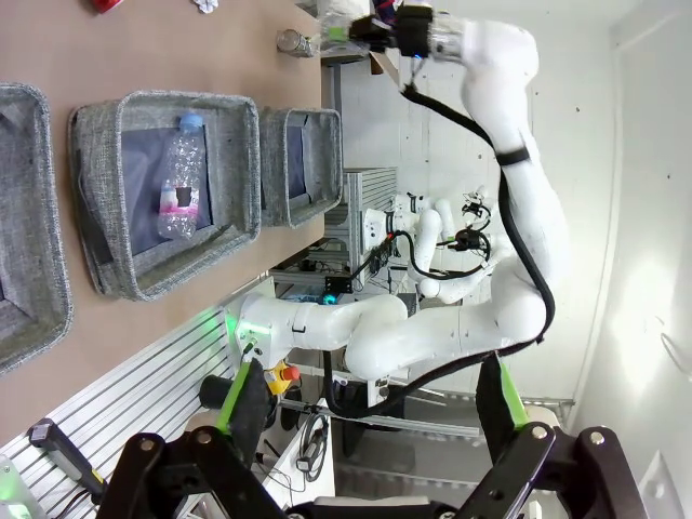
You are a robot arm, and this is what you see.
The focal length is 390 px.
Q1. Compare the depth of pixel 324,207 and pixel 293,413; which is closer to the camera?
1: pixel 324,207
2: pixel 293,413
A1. 1

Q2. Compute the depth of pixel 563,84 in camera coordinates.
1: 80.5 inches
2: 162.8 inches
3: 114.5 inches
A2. 3

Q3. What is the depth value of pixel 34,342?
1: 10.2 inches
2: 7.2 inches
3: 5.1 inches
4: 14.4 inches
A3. 1

